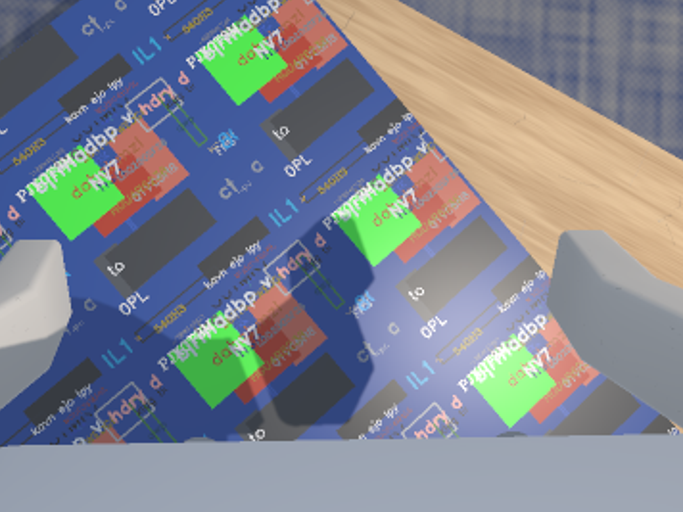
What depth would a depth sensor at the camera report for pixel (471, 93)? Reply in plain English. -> The distance between the lens and pixel (471, 93) is 24.9 centimeters.
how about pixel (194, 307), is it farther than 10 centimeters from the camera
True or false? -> true
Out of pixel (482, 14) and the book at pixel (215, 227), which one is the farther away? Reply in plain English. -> For pixel (482, 14) versus the book at pixel (215, 227), the deeper object is pixel (482, 14).
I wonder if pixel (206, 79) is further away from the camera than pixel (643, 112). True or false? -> false
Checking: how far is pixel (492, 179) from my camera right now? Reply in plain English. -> From the lens, pixel (492, 179) is about 24.9 centimeters away.
